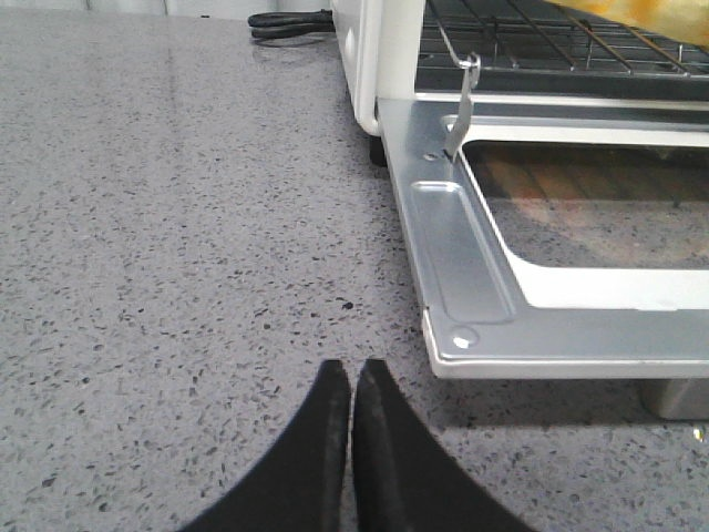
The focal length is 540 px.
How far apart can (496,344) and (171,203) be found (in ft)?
0.580

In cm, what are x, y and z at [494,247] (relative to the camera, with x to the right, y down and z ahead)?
(4.5, 0.1, 17.6)

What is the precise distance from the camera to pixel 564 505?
144 millimetres

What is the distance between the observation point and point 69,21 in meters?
0.527

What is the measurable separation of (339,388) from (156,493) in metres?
0.079

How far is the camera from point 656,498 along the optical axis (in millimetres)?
146

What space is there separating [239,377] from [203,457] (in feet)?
0.094

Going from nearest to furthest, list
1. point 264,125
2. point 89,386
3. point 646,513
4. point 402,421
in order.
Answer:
point 402,421 → point 646,513 → point 89,386 → point 264,125

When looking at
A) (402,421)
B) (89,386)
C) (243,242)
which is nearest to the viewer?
(402,421)

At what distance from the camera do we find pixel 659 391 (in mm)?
163

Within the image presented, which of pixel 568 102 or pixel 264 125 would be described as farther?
pixel 264 125

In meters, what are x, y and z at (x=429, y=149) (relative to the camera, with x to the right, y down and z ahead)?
(0.031, -0.040, 0.227)

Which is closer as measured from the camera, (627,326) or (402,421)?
(402,421)

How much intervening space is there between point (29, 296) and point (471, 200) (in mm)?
167

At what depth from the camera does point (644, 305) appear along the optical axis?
0.517 ft

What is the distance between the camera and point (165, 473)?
149mm

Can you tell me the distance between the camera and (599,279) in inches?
6.58

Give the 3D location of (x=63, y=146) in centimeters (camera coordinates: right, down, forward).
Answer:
(-16.1, -5.4, 30.5)

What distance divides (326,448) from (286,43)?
17.97 inches

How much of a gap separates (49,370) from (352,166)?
173 mm

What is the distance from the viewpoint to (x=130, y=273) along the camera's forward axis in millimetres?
217

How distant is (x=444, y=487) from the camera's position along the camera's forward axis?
6.9cm

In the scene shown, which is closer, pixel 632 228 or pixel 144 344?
pixel 144 344
